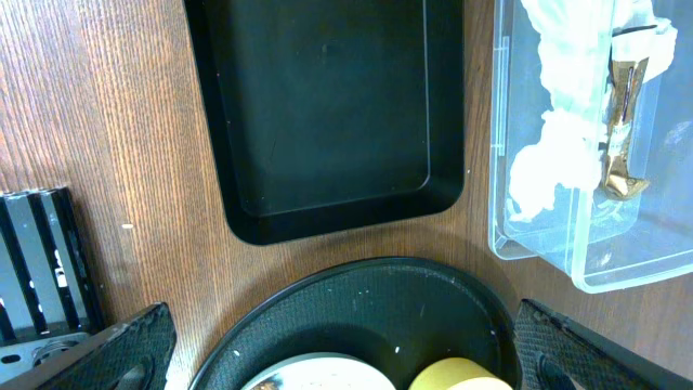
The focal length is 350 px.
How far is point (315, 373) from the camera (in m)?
0.337
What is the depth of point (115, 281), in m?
0.276
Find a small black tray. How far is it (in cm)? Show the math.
Position in the image: (330, 75)
Edge pixels: (208, 122), (462, 122)
Apparent size = 462 − 208 = 254 px
Physical size ≈ 20.1 cm
Distance from the camera = focal length × physical size / apparent size = 350 × 20.1 / 254 = 27.7 cm
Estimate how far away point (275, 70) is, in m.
0.267
